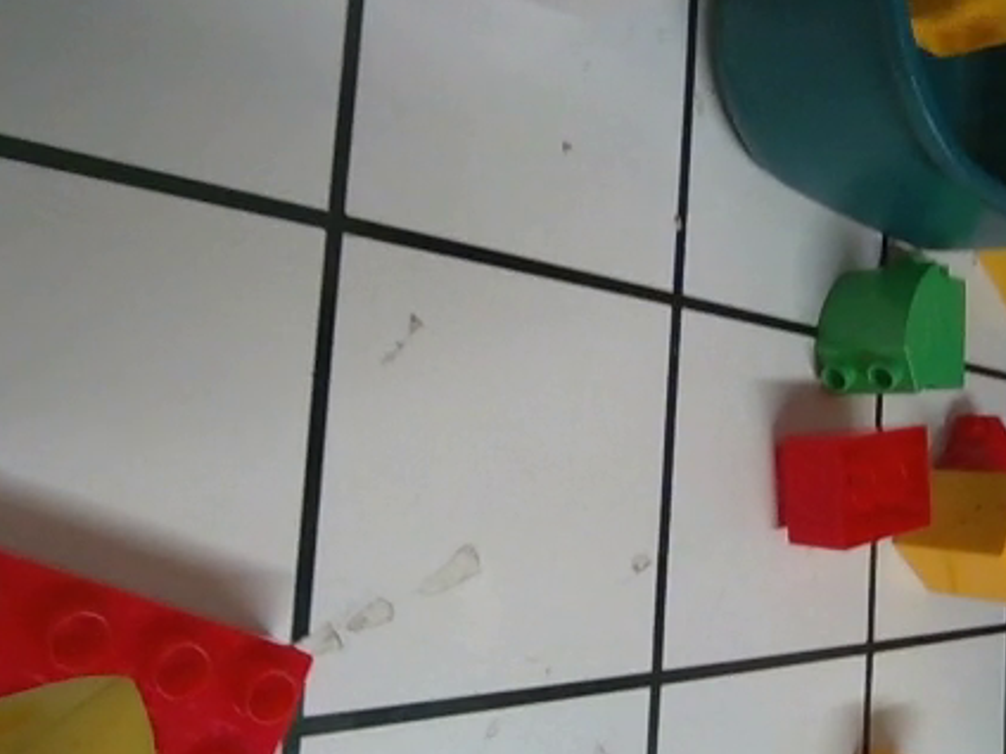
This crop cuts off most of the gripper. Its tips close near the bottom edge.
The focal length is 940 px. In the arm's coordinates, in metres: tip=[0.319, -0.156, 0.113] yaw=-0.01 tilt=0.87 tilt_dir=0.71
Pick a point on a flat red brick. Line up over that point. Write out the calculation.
Flat red brick: pixel (48, 650)
Spot straight below the gripper: (208, 600)
Offset right in the picture ≈ -0.031 m
Offset up in the picture ≈ -0.002 m
Picture right, in the arm's axes = (cos(yaw), sin(yaw)) = (cos(-0.01), sin(-0.01)) = (1.000, -0.010)
Picture up, in the arm's axes = (-sin(yaw), cos(yaw)) = (0.010, 1.000)
Move = offset right * picture right + offset up * picture up = -0.031 * (1.000, -0.010) + (-0.002) * (0.010, 1.000) = (-0.031, -0.002) m
New position = tip + move = (0.319, -0.156) + (-0.031, -0.002) = (0.288, -0.158) m
Distance to move = sqrt((-0.031)^2 + (-0.002)^2) = 0.031 m
Lined up to begin with (within 0.02 m)? 0.031 >= 0.02, so no
